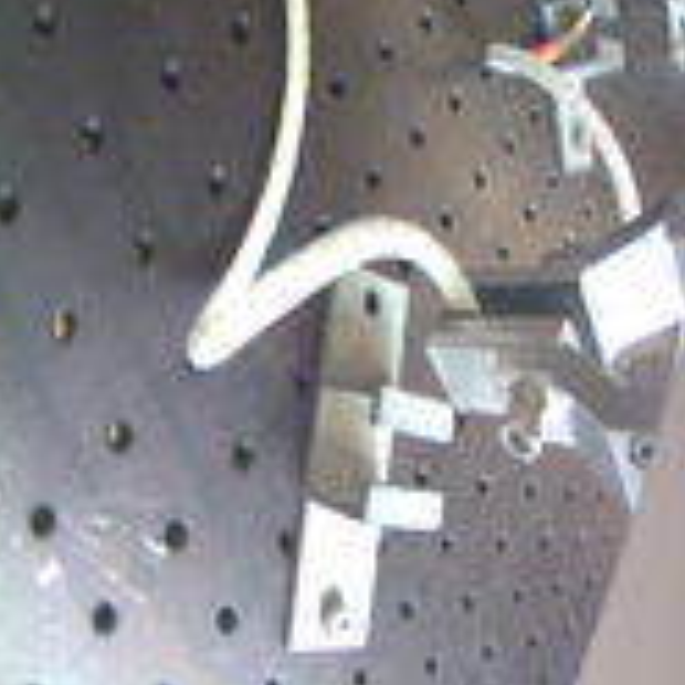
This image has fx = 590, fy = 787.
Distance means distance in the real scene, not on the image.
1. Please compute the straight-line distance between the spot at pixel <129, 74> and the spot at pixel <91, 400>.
Approximately 6.1 cm
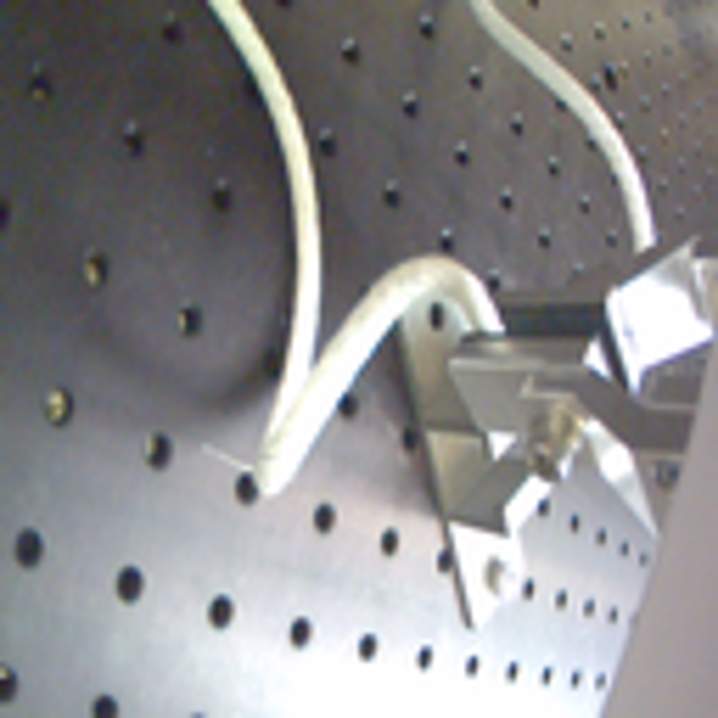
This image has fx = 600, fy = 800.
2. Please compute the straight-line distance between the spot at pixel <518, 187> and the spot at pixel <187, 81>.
Approximately 12.7 cm
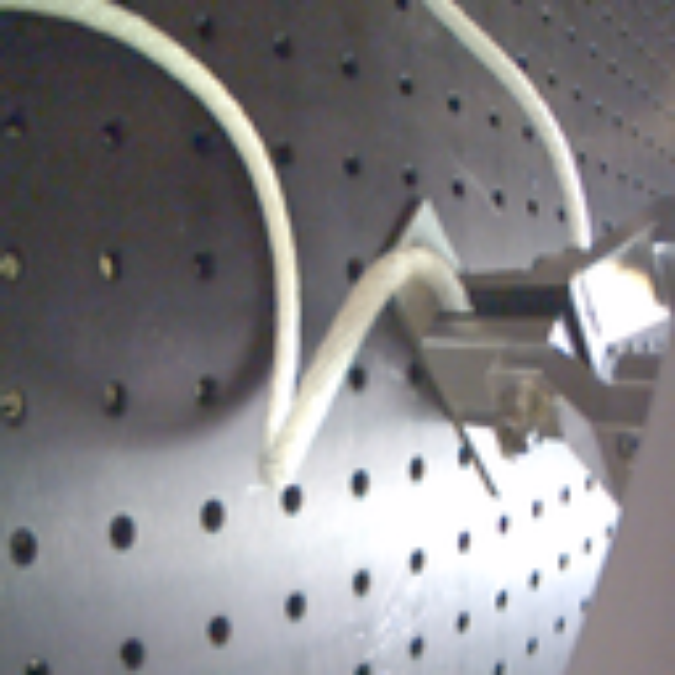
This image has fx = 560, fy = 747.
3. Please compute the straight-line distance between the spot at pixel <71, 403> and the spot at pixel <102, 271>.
Approximately 2.5 cm
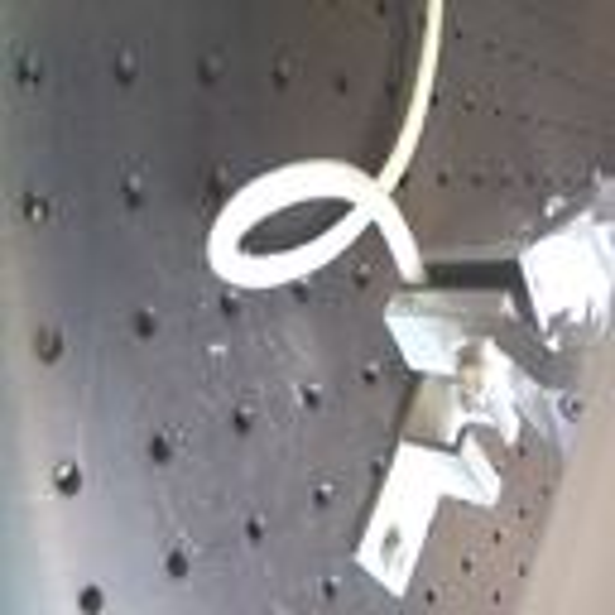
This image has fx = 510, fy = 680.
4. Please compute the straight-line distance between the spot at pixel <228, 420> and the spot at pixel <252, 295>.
Approximately 2.6 cm
